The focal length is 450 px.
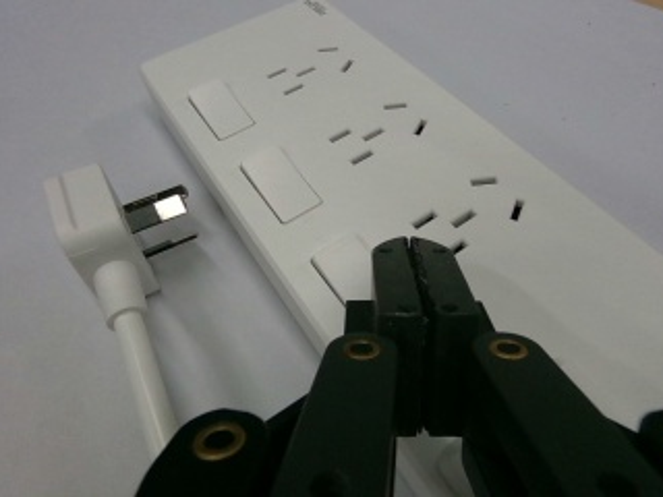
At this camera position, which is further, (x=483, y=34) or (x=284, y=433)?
(x=483, y=34)

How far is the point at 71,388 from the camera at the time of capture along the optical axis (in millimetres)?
138

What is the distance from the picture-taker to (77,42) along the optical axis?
0.813 feet

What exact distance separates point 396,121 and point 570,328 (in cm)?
8.5

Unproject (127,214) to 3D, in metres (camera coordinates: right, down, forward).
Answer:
(-0.063, -0.011, 0.145)

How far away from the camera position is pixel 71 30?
25.6 centimetres

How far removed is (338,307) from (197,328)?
0.055 meters

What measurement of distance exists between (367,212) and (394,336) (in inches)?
2.43

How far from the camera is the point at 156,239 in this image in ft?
0.485

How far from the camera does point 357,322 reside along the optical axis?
8.2 centimetres

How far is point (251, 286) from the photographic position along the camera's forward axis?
0.491 feet

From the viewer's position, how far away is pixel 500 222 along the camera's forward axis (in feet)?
0.400

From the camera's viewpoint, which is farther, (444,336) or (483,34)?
(483,34)

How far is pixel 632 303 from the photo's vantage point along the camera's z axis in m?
0.104

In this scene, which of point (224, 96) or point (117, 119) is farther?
point (117, 119)

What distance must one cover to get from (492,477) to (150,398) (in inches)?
3.06

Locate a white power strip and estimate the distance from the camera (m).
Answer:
(429, 174), 0.135 m

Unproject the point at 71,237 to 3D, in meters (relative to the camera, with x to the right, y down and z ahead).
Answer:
(-0.068, -0.003, 0.124)
